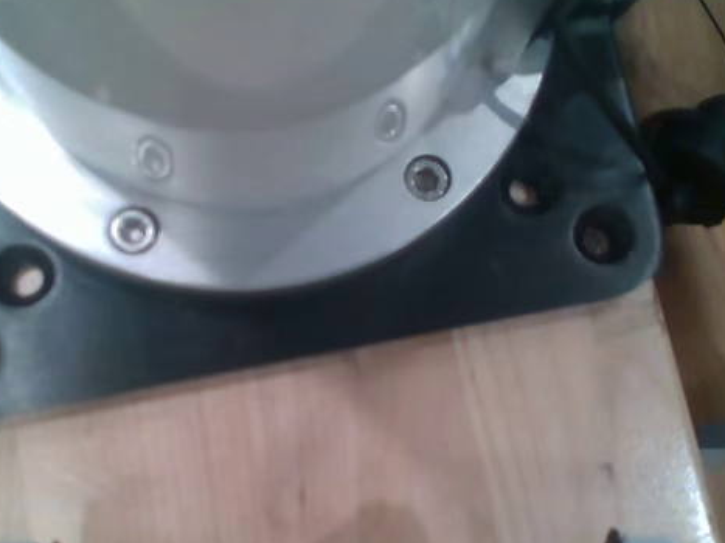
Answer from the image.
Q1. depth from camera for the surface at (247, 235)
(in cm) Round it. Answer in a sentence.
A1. In camera coordinates, the surface at (247, 235) has a depth of 17 cm.

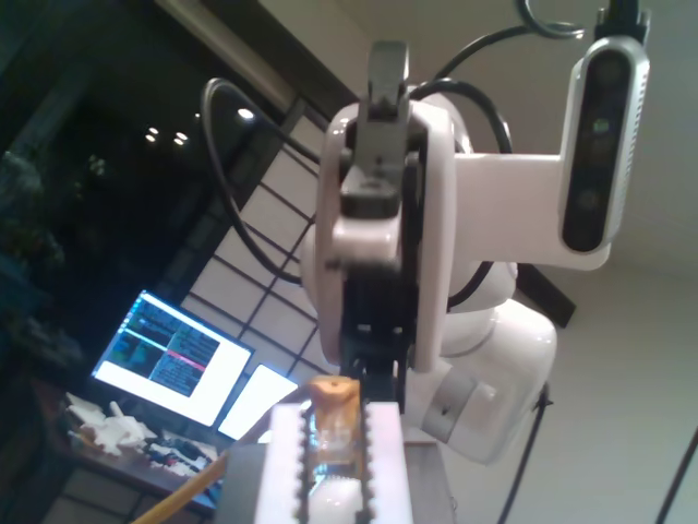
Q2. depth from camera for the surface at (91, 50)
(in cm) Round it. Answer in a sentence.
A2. In camera coordinates, the surface at (91, 50) has a depth of 223 cm.

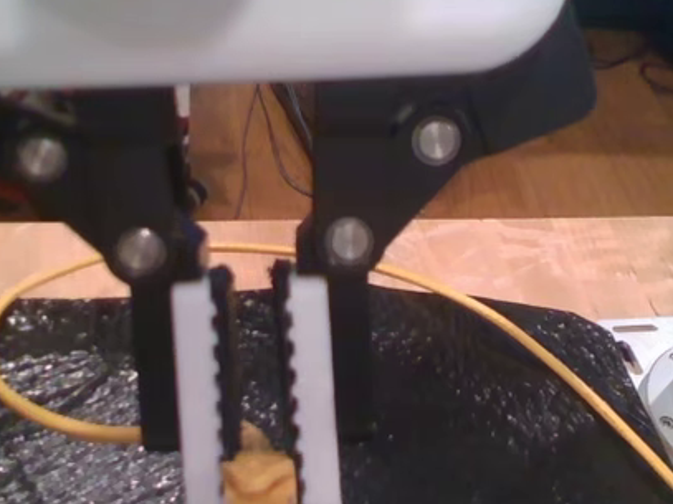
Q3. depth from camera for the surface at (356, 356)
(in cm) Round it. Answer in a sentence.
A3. In camera coordinates, the surface at (356, 356) has a depth of 15 cm.

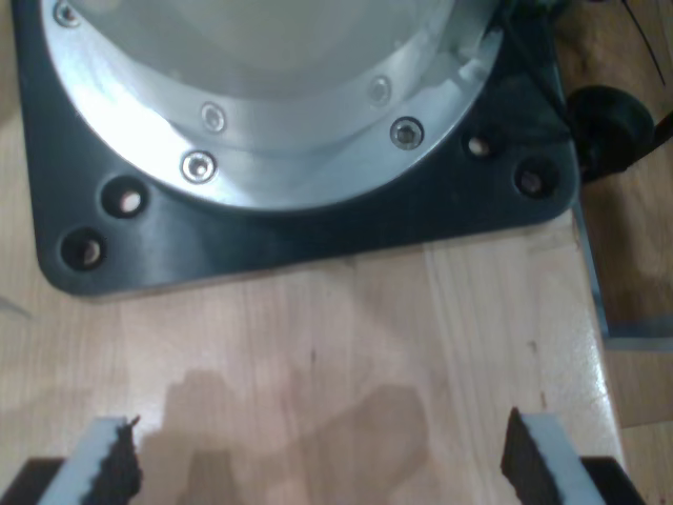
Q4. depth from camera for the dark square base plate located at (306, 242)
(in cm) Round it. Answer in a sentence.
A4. In camera coordinates, the dark square base plate located at (306, 242) has a depth of 17 cm.

